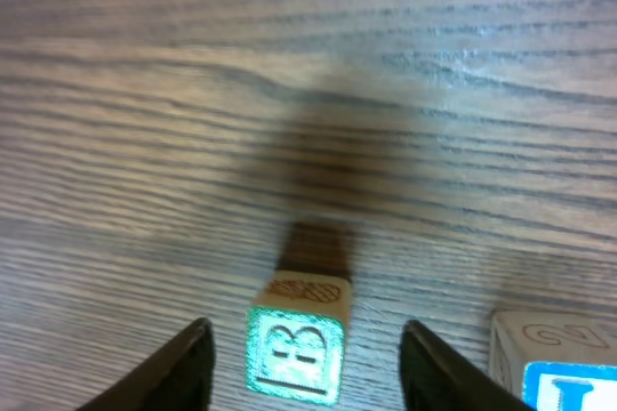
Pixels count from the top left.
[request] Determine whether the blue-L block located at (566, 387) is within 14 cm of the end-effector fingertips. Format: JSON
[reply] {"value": true}
